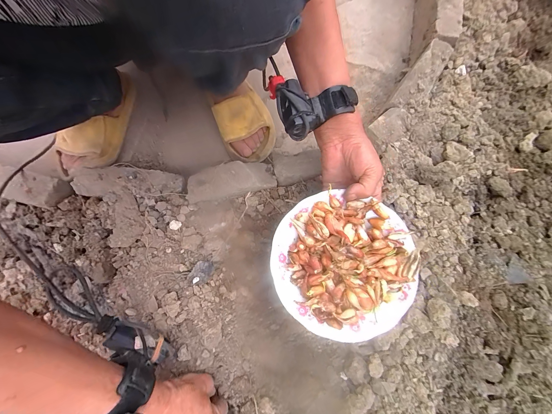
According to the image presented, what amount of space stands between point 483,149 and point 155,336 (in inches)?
23.08

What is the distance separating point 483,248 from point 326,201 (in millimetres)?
292

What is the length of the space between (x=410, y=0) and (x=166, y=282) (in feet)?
2.79

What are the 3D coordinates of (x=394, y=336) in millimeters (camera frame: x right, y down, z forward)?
(161, 176, 317)

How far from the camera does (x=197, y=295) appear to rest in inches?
13.44

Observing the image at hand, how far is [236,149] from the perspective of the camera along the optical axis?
46.2cm

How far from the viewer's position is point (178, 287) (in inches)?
13.84

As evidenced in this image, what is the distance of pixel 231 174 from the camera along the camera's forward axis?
371 millimetres

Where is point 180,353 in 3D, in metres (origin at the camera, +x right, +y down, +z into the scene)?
(-0.128, 0.196, 0.313)

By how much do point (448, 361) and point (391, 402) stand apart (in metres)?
0.11

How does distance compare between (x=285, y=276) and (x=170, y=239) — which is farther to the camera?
(x=170, y=239)

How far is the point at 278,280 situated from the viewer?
0.925 ft

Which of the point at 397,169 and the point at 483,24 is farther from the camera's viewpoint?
the point at 483,24

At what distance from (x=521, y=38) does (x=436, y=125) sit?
0.32 metres

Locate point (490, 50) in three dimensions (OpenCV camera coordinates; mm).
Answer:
(413, -302, 450)

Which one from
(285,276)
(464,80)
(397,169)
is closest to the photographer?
(285,276)

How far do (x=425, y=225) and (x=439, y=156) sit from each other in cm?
13.9

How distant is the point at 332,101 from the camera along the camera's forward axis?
0.945ft

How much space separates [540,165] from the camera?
0.42 meters

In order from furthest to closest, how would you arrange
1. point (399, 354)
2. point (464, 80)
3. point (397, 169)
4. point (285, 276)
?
point (464, 80), point (397, 169), point (399, 354), point (285, 276)

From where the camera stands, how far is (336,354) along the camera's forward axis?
0.34 meters

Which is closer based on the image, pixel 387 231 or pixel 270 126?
pixel 387 231

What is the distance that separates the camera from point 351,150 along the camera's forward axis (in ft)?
0.95
